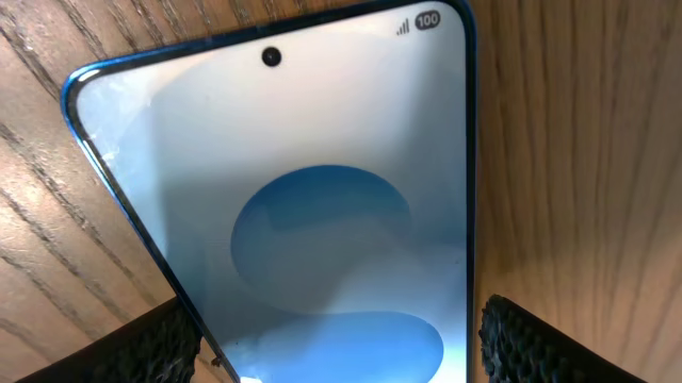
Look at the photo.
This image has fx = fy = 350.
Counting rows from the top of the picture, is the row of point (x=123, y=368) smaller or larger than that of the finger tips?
larger

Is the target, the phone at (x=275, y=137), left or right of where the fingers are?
left

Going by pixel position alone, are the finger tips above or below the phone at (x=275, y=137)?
below

